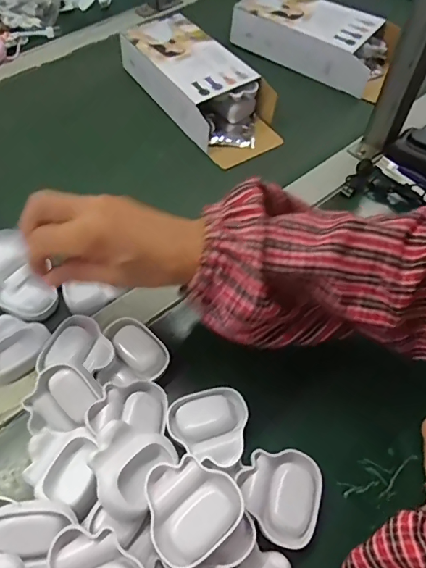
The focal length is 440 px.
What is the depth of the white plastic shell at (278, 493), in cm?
32.0
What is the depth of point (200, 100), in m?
0.556
